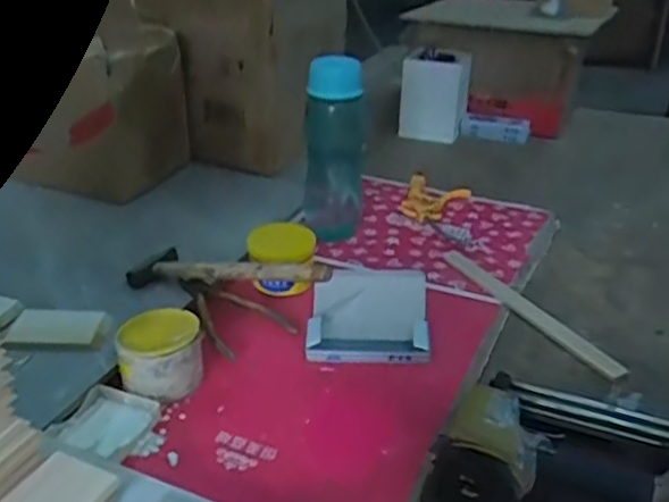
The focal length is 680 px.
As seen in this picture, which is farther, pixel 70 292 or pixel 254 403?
pixel 70 292

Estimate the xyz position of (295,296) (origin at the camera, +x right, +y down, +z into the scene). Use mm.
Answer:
(-45, 54, 797)

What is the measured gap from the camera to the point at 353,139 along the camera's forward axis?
922 millimetres

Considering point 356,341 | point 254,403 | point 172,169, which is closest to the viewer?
point 254,403

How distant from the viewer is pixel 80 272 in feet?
2.715

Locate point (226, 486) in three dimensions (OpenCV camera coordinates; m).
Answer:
(-0.088, 0.193, 0.555)

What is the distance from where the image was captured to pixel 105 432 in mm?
603

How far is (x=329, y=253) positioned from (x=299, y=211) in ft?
0.449

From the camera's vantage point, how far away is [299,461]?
1.878 ft

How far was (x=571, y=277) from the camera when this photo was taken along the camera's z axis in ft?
2.860

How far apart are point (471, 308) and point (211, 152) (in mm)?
602

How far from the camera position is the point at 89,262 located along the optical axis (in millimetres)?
848

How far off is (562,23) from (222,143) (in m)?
1.002

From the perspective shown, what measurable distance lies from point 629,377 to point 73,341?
0.556 m

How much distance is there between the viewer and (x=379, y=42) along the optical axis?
195.9 cm

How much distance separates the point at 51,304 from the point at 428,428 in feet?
1.441

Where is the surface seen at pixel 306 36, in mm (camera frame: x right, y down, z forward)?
(-49, -370, 1168)

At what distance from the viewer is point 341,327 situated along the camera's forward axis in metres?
0.738

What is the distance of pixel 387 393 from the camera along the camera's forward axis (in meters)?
0.656

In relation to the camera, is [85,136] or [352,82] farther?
[85,136]

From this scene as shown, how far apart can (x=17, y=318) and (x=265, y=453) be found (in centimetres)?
33.2

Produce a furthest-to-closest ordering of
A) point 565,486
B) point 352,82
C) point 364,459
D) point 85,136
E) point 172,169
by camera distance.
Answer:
point 172,169, point 85,136, point 352,82, point 364,459, point 565,486

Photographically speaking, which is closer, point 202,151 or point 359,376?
point 359,376
